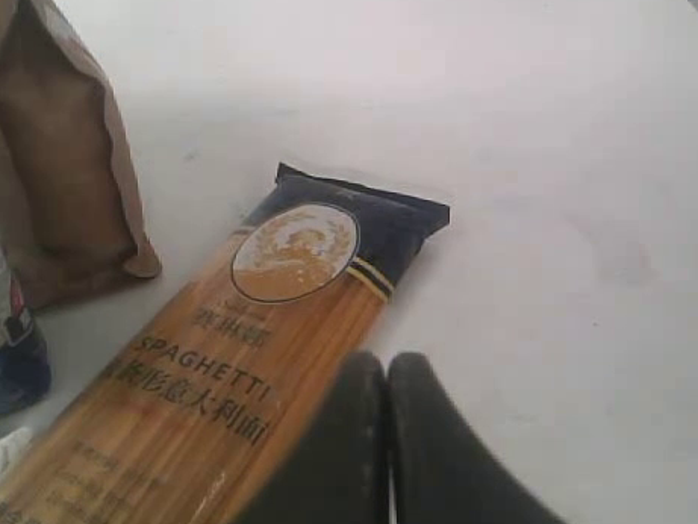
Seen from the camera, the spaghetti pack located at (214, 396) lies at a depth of 29.0 cm.
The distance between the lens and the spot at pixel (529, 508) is 7.6 cm.
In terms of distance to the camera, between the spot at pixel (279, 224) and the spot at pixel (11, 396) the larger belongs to the spot at pixel (279, 224).
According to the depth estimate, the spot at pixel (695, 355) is 33.6 cm from the camera.
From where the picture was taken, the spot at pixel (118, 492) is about 26.0 cm away.
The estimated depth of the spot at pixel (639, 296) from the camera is 36.4 cm.
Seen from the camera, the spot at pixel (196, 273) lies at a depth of 35.0 cm.
